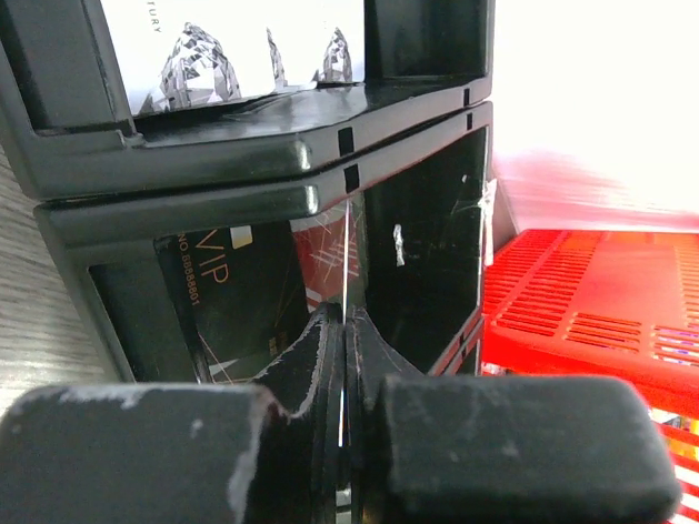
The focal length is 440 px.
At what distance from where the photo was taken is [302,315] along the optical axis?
0.18m

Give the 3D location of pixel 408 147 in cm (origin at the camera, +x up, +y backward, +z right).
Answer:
(3.7, -14.1, 1.9)

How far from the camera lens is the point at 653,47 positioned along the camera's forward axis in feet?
1.05

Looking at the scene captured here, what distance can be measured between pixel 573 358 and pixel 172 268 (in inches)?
9.81

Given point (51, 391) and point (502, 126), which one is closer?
point (51, 391)

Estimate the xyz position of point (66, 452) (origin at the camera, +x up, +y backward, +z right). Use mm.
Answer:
(-14, -31, -20)

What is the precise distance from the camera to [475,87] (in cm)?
18.2

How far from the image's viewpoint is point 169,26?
11.8cm

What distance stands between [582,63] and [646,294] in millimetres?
198

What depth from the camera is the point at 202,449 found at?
31 mm

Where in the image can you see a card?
[348, 257]

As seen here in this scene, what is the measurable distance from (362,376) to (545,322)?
27.2 centimetres

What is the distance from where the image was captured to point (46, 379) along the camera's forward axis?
5.35 inches

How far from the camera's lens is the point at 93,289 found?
4.32 inches

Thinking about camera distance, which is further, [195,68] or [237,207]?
[195,68]

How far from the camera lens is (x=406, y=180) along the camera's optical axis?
22.8 centimetres

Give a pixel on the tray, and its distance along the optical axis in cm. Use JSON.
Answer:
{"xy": [217, 173], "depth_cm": 10.0}

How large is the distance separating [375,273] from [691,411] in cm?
18.7

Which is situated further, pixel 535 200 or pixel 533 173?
pixel 535 200
